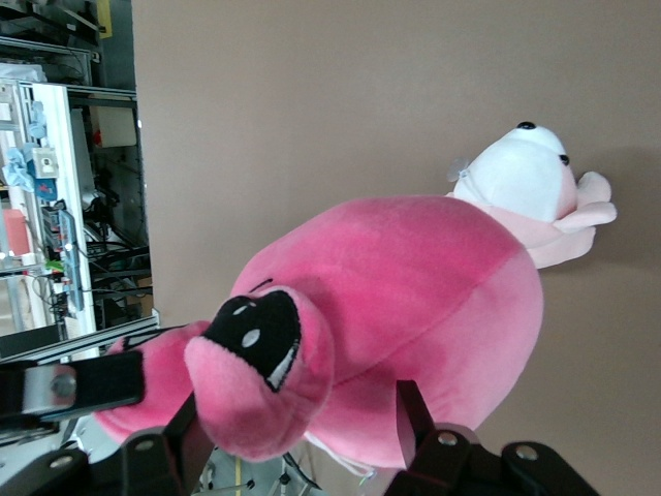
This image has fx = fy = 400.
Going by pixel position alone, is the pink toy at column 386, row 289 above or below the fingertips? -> above
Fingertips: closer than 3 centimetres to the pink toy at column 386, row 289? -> no
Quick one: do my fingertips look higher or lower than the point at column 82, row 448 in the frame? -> higher
